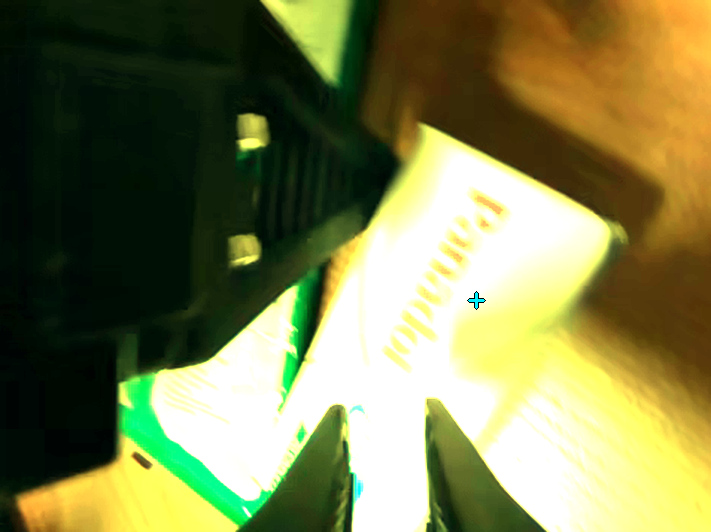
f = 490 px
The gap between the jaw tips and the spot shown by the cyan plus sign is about 4.9 centimetres.
